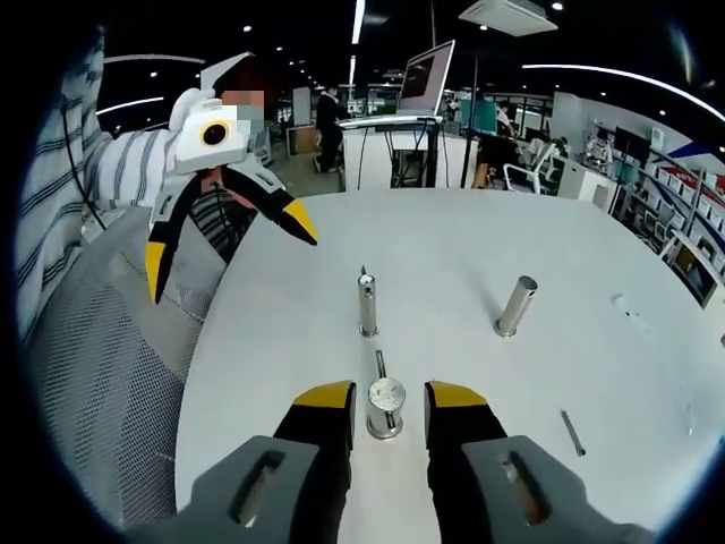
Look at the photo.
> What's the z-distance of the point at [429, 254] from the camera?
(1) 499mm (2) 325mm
2
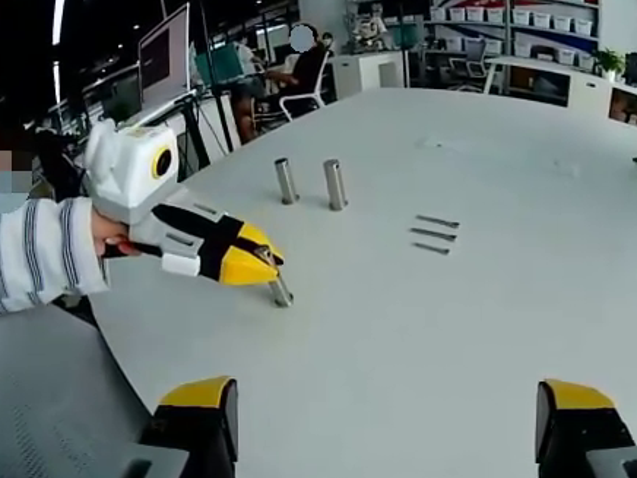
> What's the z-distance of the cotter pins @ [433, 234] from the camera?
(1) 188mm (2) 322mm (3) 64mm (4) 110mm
2
